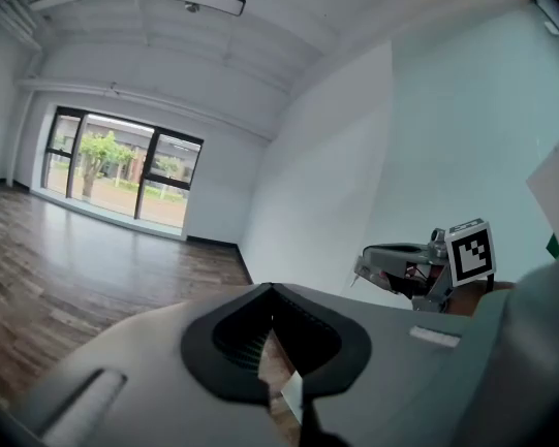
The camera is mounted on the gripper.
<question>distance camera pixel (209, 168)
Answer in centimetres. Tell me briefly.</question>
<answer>Pixel (209, 168) lies at roughly 227.1 centimetres from the camera.</answer>
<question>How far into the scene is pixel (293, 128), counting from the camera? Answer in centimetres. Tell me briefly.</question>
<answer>The range from the camera to pixel (293, 128) is 178.4 centimetres.</answer>
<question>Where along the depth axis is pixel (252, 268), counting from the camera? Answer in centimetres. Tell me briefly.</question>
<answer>Pixel (252, 268) appears at a camera distance of 185.6 centimetres.</answer>
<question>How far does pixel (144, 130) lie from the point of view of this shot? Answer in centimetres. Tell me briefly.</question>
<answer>From where the picture was taken, pixel (144, 130) is about 179.2 centimetres away.</answer>
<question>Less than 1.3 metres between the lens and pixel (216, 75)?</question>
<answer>No</answer>
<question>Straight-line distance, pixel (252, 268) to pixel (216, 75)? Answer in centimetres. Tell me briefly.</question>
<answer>The segment joining pixel (252, 268) and pixel (216, 75) has a length of 306.1 centimetres.</answer>
